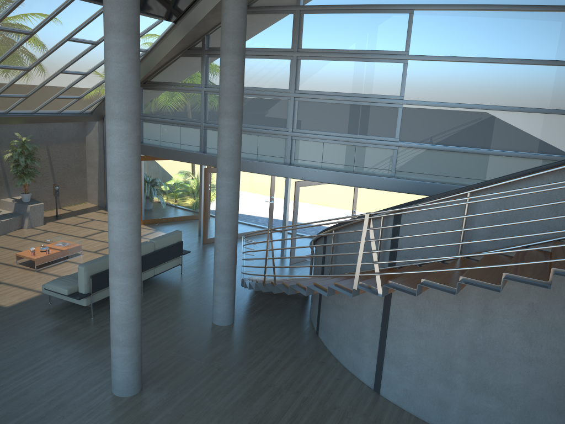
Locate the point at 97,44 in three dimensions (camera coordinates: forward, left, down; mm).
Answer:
(10170, 3848, -3469)

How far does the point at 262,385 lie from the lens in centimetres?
665

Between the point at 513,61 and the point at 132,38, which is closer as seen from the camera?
the point at 132,38

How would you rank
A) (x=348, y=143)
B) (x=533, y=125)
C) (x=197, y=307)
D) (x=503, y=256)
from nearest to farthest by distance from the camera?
(x=503, y=256)
(x=197, y=307)
(x=533, y=125)
(x=348, y=143)

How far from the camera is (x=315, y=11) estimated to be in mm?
10613

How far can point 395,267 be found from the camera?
6.04 metres

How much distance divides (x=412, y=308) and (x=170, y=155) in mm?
8716

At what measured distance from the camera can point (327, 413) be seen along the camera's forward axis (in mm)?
6160

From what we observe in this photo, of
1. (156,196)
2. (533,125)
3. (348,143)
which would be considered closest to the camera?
(533,125)

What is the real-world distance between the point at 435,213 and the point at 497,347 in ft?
5.33

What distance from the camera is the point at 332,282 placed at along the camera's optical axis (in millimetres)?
5701

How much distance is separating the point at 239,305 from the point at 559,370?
5.42 metres

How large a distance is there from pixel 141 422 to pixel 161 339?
201cm

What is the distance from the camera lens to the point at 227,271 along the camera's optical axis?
8055mm

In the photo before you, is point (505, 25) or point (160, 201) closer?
point (505, 25)

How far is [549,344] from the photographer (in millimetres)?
5136

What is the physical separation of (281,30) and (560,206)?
7892 millimetres

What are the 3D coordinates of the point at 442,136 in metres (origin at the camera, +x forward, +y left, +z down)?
(10.16, -3.33, -1.58)

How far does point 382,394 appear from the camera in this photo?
259 inches

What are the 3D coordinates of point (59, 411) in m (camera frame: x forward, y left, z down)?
(5.87, 2.68, 2.39)

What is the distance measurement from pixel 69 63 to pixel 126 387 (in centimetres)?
744

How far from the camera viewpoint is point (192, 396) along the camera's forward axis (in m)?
6.33

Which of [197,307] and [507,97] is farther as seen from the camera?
[507,97]
